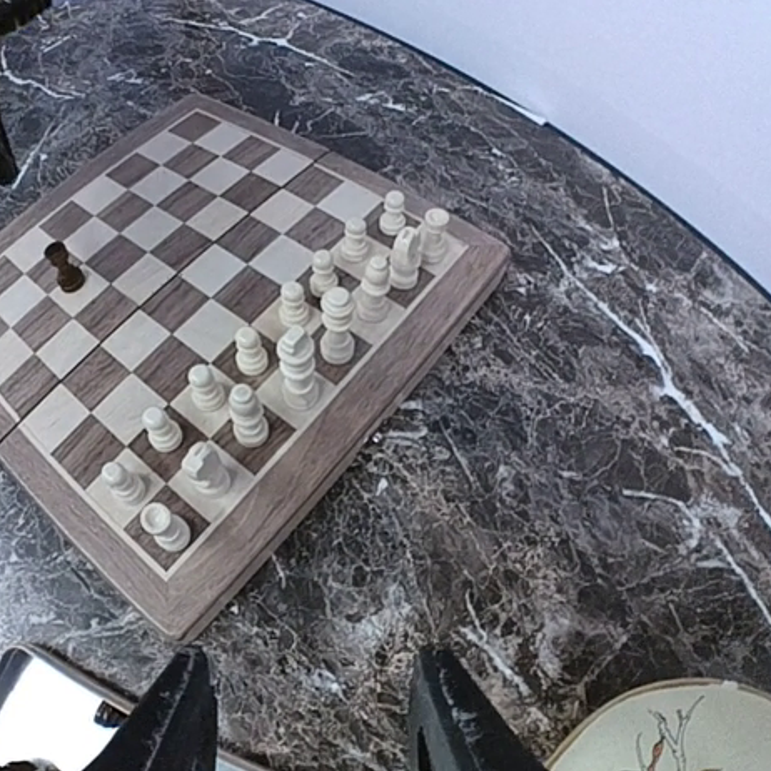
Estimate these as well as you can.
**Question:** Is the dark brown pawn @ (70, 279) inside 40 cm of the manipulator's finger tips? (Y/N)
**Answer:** Y

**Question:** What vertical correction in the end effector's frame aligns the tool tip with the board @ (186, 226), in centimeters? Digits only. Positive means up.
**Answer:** +2.7

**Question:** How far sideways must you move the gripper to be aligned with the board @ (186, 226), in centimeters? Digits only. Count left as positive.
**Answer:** +8.0

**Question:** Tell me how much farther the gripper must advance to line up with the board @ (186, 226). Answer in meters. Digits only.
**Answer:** 0.291

